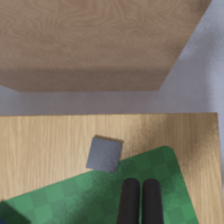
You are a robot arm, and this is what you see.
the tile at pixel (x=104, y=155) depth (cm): 36
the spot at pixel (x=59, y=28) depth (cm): 55
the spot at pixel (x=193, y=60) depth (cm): 131
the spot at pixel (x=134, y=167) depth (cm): 36
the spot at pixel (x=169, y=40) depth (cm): 58
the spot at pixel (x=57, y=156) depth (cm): 37
